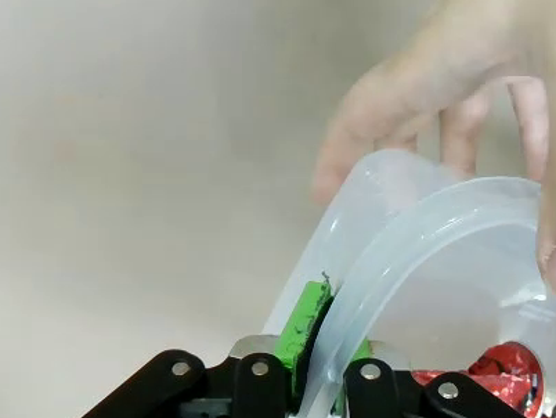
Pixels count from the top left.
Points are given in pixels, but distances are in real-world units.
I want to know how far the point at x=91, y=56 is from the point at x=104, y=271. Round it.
16 centimetres
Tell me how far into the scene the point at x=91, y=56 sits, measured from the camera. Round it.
30 centimetres
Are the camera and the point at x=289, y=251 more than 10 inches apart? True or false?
true
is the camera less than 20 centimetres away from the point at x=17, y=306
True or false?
false
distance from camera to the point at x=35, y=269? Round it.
35 centimetres
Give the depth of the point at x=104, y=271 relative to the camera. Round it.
36 centimetres
